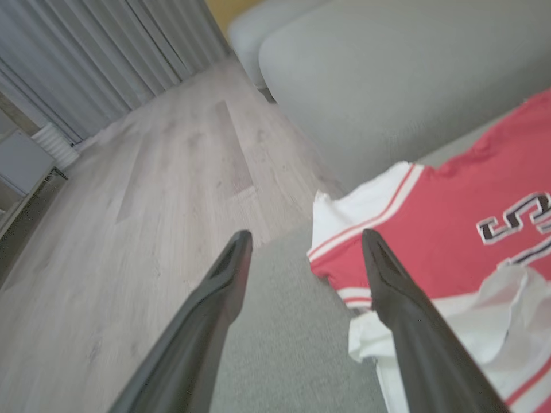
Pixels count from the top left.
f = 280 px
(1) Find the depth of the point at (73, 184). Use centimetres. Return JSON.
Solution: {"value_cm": 224.4}
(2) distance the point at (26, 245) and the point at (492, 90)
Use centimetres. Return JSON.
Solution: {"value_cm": 239.2}
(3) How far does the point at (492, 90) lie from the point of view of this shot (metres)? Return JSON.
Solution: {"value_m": 0.401}
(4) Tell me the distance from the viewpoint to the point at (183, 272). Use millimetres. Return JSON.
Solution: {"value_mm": 955}
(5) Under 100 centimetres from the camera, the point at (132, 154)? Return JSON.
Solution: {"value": false}
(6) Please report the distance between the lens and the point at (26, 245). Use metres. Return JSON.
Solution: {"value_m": 1.825}
